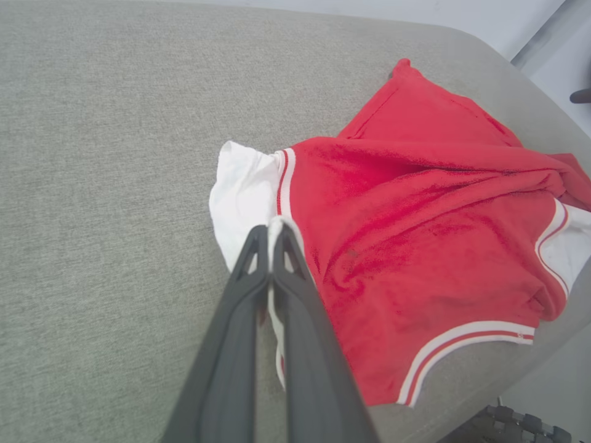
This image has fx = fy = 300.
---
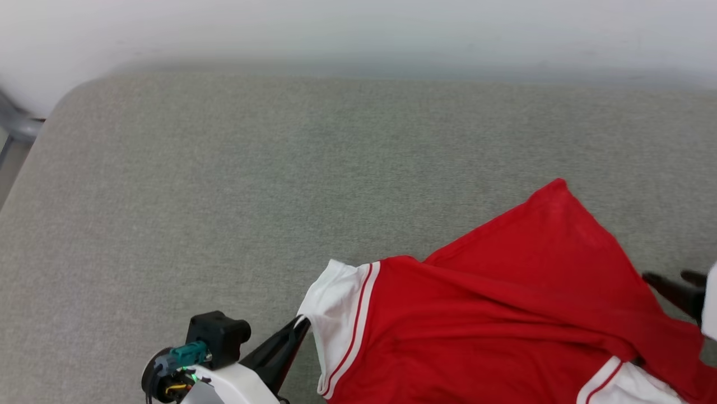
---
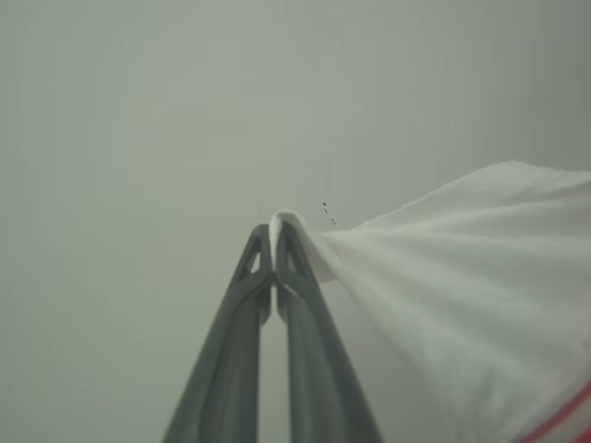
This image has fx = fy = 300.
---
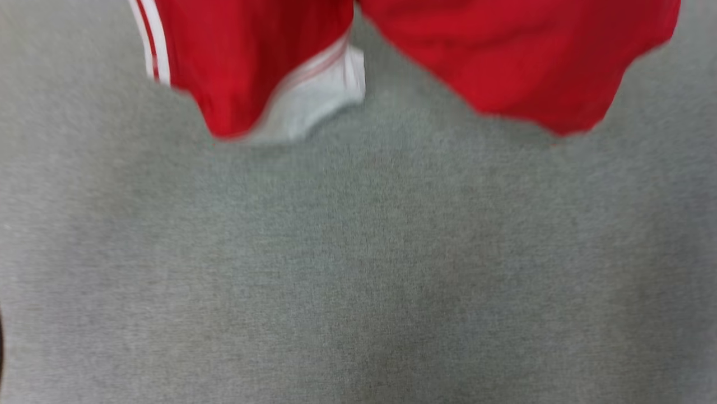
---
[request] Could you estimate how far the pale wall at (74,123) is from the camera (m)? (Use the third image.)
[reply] roughly 0.388 meters
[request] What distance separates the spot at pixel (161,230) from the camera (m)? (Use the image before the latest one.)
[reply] roughly 0.417 meters
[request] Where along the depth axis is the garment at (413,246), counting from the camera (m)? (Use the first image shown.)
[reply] roughly 0.243 meters
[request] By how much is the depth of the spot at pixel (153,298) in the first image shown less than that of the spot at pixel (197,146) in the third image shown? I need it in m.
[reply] 0.248 meters
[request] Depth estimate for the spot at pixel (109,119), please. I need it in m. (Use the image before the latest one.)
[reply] roughly 0.398 meters
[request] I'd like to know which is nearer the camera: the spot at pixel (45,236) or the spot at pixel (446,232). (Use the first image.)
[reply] the spot at pixel (45,236)
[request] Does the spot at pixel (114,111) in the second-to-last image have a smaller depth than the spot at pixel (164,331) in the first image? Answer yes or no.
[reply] no
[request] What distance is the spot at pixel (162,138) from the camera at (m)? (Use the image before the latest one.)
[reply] roughly 0.412 meters
